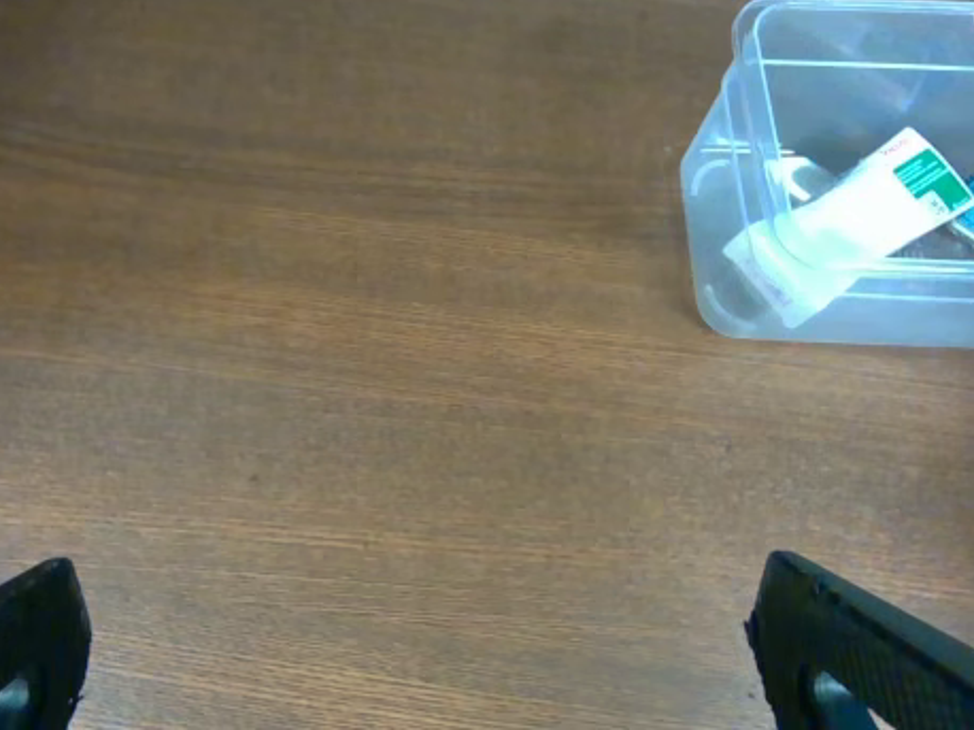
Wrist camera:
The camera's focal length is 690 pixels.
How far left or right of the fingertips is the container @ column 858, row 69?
8.4 inches to the right.
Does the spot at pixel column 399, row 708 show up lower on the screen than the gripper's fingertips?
Yes.
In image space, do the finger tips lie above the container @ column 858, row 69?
No.
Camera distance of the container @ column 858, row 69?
13.3 inches.
